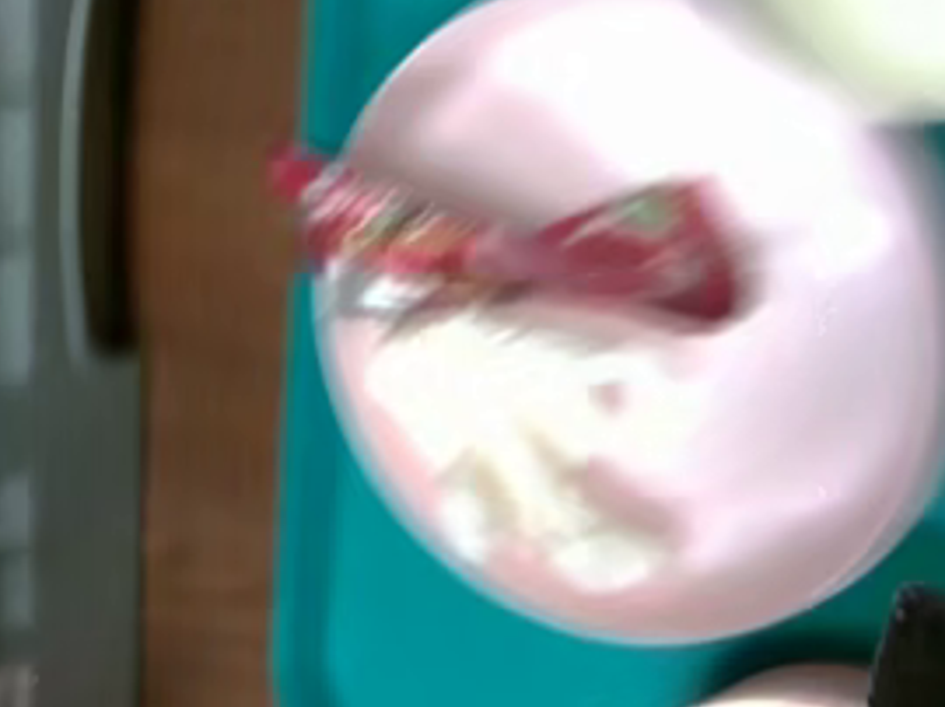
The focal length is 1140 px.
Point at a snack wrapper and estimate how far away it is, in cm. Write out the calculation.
Pixel: (638, 253)
Opposite edges: (303, 227), (746, 265)
Apparent size = sqrt((746 - 303)^2 + (265 - 227)^2) = 445 px
Actual size: about 12.6 cm
Depth = focal length * actual size / apparent size = 1140 * 12.6 / 445 = 32.3 cm
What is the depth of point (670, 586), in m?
0.333
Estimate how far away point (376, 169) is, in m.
0.368
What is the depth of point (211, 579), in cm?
45.2
